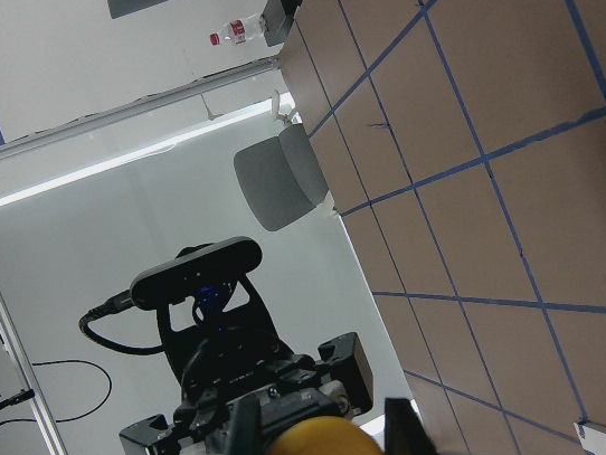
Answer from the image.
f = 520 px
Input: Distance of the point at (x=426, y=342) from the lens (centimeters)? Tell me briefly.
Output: The point at (x=426, y=342) appears at a camera distance of 124.8 cm.
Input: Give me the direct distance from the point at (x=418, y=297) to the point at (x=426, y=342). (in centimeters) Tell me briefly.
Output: The distance of the point at (x=418, y=297) from the point at (x=426, y=342) is about 13.4 cm.
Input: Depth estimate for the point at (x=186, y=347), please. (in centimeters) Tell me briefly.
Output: From the lens, the point at (x=186, y=347) is about 32.6 cm away.
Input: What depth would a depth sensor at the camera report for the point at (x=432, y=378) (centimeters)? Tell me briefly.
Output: The point at (x=432, y=378) sits 130.5 cm from the camera.
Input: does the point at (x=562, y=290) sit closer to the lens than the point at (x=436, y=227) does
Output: Yes.
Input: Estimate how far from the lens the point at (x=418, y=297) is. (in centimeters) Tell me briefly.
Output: The camera sees the point at (x=418, y=297) at a depth of 118.9 cm.
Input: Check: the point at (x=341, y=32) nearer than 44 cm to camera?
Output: No.
